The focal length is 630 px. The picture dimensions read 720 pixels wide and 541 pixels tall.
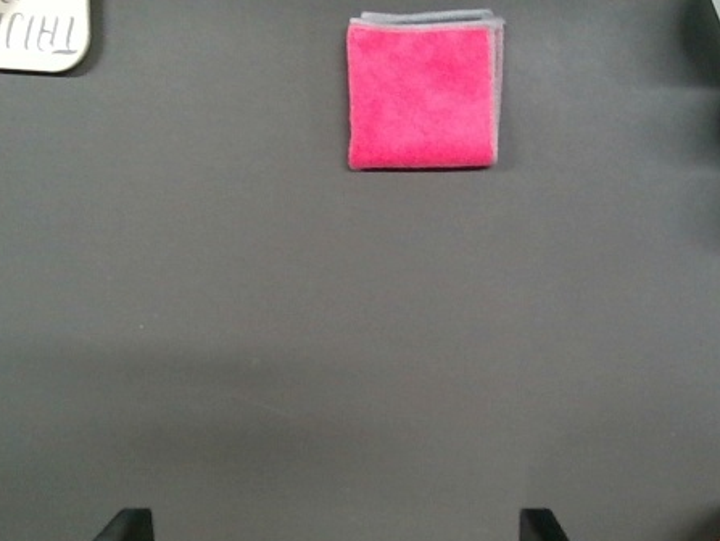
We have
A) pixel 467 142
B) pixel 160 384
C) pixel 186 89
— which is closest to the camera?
pixel 467 142

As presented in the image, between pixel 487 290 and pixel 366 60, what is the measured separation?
0.215m

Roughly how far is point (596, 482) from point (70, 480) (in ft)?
1.656

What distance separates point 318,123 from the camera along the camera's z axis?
21.08 inches

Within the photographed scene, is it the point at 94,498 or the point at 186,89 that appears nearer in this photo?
the point at 186,89

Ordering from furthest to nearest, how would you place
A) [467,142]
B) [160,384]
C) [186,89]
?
1. [160,384]
2. [186,89]
3. [467,142]

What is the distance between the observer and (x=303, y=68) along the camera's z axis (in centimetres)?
53.1

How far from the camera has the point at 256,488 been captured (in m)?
0.586

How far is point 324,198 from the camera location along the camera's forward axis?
54.4cm

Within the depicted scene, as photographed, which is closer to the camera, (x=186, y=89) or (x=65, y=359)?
(x=186, y=89)

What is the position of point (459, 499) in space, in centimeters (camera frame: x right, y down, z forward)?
(9.3, 21.5, 56.8)

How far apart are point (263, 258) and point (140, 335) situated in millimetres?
139

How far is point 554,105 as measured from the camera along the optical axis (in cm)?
51.5

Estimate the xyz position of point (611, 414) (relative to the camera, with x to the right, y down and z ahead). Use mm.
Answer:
(224, 129, 544)

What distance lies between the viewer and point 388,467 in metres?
0.571

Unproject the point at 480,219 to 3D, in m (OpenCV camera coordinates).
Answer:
(0.103, -0.043, 0.533)

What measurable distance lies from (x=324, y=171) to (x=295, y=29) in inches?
4.62

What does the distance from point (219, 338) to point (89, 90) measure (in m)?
0.244

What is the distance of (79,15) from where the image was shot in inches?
21.27

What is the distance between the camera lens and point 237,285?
0.562 m

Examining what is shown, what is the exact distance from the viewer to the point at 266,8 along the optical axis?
527mm

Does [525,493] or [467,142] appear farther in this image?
[525,493]

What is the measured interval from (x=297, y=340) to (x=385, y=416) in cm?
10.7
